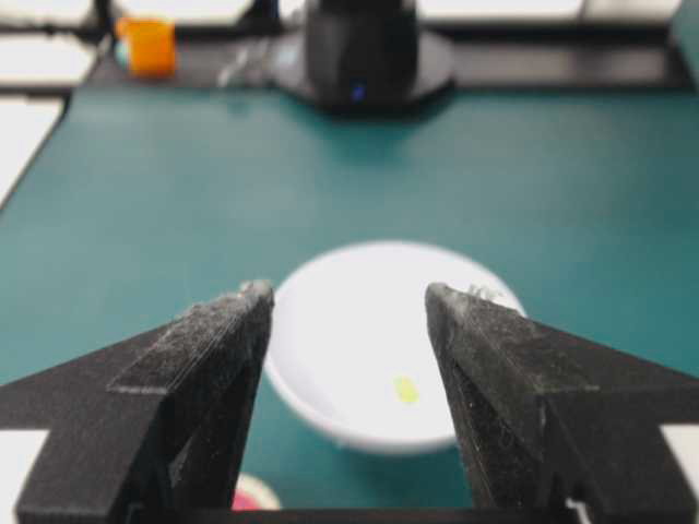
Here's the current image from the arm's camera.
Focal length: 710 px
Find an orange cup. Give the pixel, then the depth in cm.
(147, 47), 79.5 centimetres

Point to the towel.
No towel in view, so I can't say.

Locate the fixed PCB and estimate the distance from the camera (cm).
I'd need a view that shows the fixed PCB, and this one doesn't.

